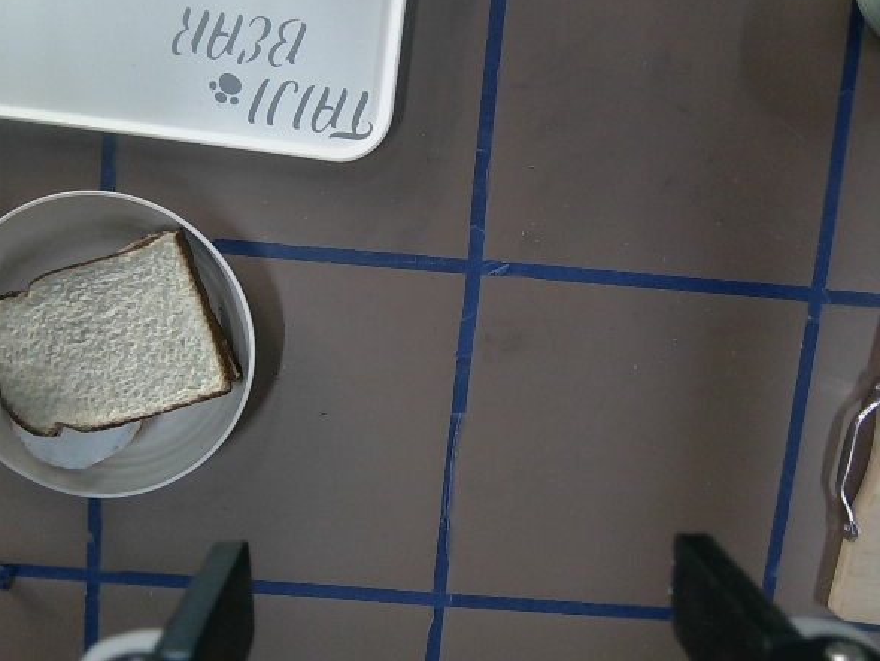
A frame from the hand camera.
- fingertip centering move for the plate at (x=63, y=229) (inches): 9.2 left / 2.9 up
- in-plane offset from the tool axis to the tray at (x=258, y=48) (inches): 4.2 left / 7.4 up
- forward gap from the jaw tips along the gripper's axis to the tray at (x=258, y=48) (inches): 12.1
